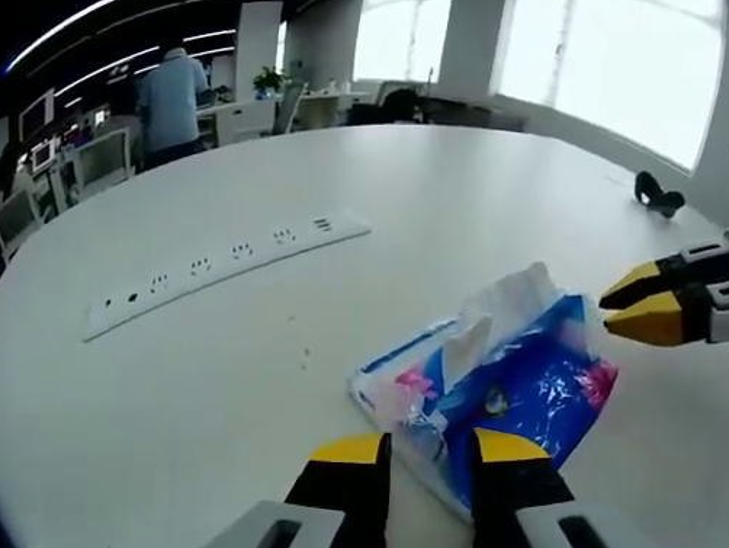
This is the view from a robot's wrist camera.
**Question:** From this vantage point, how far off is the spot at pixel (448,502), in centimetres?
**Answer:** The depth is 10.0 cm.

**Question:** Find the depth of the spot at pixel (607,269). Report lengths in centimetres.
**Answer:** About 26.1 cm.

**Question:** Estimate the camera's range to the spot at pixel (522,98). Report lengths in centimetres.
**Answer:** That's 194.9 cm.

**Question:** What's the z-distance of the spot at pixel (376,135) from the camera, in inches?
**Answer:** Approximately 27.6 in.

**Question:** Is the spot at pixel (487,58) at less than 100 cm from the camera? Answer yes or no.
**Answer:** no

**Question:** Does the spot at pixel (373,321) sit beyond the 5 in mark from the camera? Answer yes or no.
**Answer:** yes

